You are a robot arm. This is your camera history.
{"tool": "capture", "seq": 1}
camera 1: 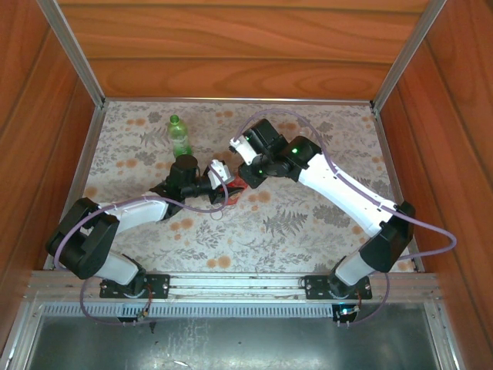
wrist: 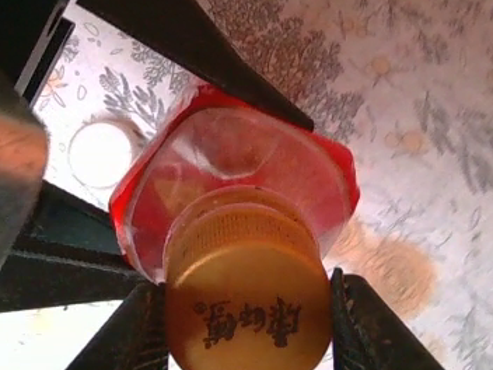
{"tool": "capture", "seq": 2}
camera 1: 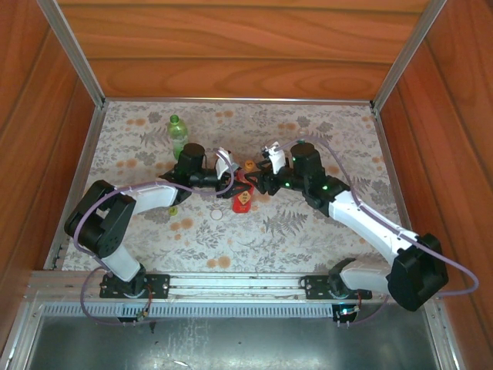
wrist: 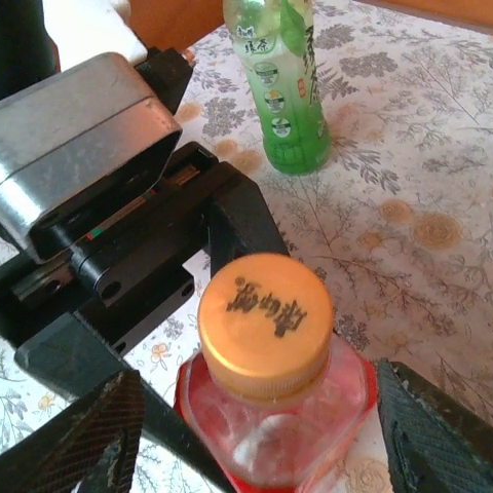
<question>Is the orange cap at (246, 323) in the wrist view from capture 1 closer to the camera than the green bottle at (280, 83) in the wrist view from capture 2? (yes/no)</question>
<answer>Yes.</answer>
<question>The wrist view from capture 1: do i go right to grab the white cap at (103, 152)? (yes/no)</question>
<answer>No.</answer>
